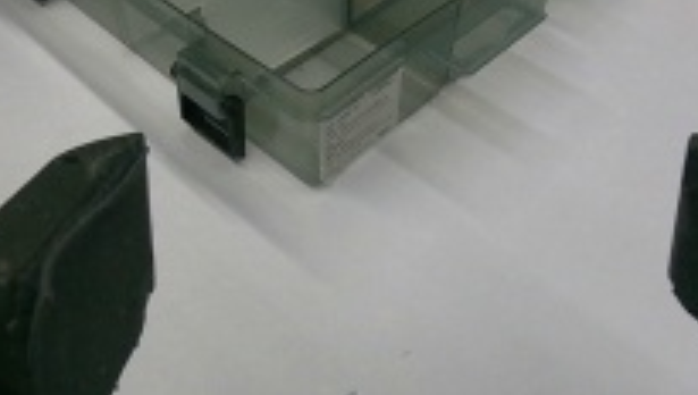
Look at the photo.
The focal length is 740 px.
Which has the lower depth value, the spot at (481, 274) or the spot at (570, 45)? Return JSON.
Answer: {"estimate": "spot at (481, 274)"}
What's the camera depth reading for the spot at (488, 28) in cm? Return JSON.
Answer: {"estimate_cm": 24.1}
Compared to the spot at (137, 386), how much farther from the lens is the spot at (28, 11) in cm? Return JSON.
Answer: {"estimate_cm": 9.3}
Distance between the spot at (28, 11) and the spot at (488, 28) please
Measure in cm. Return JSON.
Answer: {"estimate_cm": 17.3}
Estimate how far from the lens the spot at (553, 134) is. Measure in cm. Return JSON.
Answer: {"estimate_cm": 24.0}
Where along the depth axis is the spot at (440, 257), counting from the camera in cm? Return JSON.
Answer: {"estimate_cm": 20.9}
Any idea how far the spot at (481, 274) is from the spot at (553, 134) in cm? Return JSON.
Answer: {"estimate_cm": 6.2}
